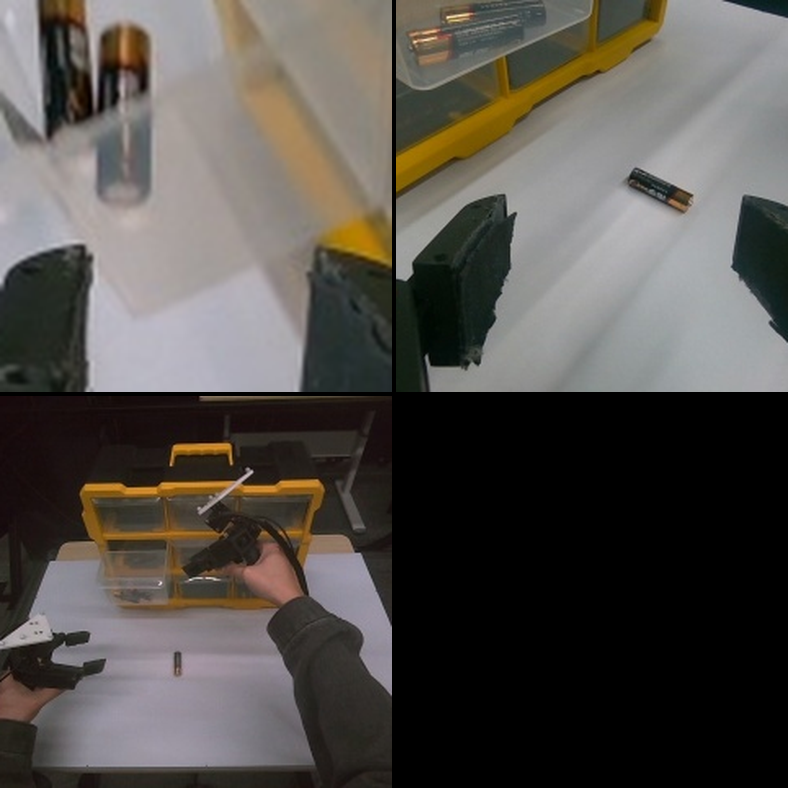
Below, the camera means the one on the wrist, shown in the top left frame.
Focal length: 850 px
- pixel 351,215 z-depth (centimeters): 20.7
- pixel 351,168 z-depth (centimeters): 18.9
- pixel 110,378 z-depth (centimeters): 32.0
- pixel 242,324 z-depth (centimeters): 32.6
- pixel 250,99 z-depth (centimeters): 15.3
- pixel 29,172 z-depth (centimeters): 14.2
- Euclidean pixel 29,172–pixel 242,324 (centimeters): 19.7
